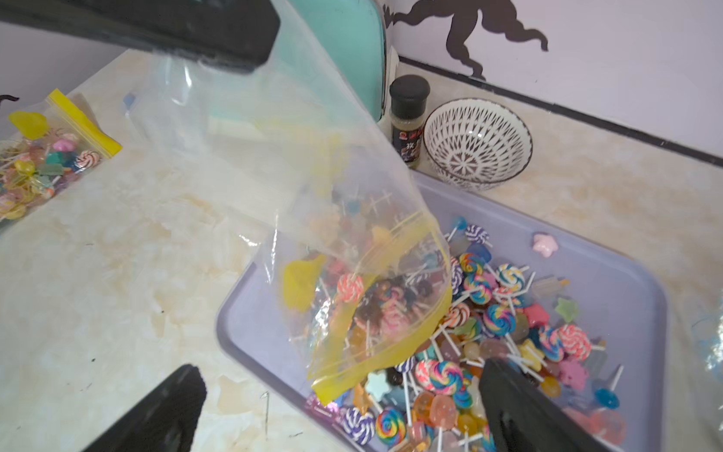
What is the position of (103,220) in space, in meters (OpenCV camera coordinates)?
(-0.346, -0.007, 0.366)

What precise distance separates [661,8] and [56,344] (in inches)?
29.95

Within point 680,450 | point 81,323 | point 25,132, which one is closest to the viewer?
point 680,450

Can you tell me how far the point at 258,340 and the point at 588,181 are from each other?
1.420ft

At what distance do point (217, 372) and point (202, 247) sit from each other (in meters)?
0.137

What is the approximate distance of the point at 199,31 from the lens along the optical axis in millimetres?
76

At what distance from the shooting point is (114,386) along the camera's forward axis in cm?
28.2

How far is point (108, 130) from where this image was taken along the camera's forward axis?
43.9 cm

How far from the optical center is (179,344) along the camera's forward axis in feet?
0.983

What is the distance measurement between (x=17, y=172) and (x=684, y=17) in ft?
2.776

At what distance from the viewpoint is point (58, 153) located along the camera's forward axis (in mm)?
382

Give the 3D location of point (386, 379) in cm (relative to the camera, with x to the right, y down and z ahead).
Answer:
(2.2, 13.0, 27.5)

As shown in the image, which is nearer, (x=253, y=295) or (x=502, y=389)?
(x=502, y=389)

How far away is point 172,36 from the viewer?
0.072 m

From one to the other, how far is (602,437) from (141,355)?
434mm

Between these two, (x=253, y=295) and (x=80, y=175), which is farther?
(x=80, y=175)

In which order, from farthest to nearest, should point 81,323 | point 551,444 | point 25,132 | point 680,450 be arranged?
point 25,132 > point 81,323 > point 680,450 > point 551,444

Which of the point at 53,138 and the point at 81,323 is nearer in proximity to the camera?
the point at 81,323

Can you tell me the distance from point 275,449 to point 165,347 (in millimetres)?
150

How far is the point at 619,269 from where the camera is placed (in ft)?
1.095

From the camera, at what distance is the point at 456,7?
0.436m

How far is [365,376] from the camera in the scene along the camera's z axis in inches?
11.01

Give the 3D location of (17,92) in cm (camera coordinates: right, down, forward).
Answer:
(-58.8, -21.2, 44.7)
